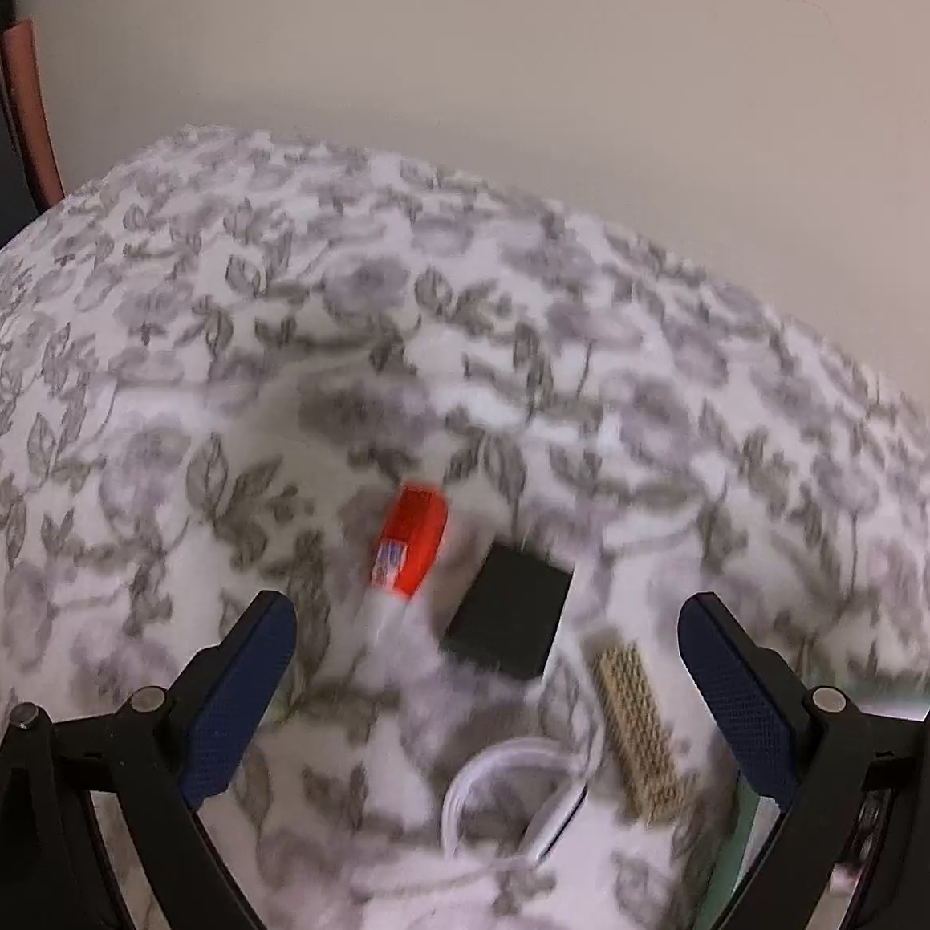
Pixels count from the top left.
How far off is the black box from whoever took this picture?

approximately 0.188 metres

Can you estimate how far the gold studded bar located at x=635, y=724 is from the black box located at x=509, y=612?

approximately 0.076 metres

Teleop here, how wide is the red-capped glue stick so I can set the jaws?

approximately 0.025 metres

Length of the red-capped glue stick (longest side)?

approximately 0.068 metres

